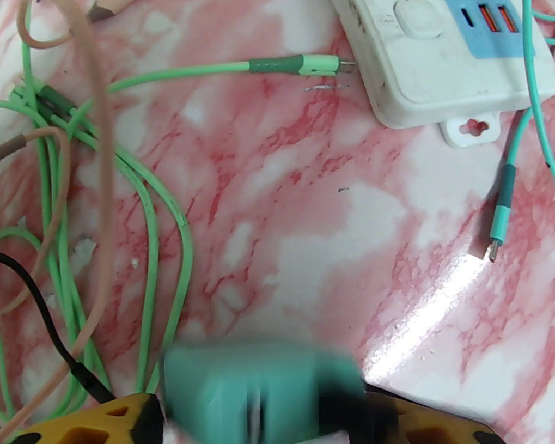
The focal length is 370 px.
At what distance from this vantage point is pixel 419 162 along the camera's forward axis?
12.8cm

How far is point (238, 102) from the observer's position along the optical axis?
130mm

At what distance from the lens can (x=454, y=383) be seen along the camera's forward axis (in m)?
0.128

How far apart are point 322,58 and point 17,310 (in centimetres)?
16.8

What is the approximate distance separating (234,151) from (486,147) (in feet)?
0.328

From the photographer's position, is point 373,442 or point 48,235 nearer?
point 373,442

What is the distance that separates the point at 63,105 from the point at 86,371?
0.108m

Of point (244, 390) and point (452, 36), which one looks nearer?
point (244, 390)

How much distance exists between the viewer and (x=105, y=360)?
0.431 feet

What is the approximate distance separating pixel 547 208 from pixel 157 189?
16.3 cm

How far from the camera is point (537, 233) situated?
12.7 cm

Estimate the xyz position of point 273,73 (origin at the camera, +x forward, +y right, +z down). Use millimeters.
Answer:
(129, -1, -55)

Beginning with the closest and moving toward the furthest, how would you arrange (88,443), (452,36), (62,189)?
1. (88,443)
2. (452,36)
3. (62,189)

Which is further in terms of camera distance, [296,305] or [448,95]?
[296,305]

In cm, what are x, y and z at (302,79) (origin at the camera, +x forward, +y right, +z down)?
(12.9, 1.0, -5.3)

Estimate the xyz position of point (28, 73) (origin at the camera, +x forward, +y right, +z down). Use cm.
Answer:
(12.8, -11.3, -7.0)

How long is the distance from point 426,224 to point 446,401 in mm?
76

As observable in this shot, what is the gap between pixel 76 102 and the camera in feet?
0.432

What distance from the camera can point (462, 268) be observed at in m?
0.128

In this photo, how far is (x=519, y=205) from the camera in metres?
0.127

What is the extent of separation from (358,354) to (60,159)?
13.8 centimetres

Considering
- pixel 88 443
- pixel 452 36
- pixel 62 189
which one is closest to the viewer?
pixel 88 443

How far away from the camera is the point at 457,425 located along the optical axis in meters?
0.067
